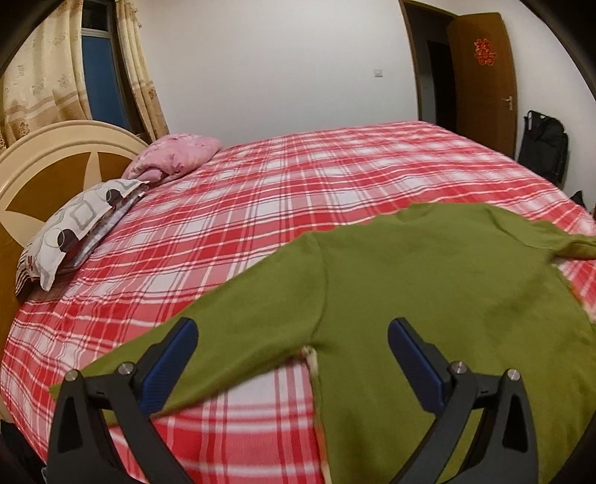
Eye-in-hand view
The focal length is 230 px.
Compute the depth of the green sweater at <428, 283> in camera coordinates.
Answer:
About 224 mm from the camera.
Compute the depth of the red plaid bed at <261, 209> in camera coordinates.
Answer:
About 446 mm from the camera.
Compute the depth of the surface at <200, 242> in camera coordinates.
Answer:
About 395 mm from the camera.
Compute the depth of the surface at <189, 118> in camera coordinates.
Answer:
About 1561 mm from the camera.
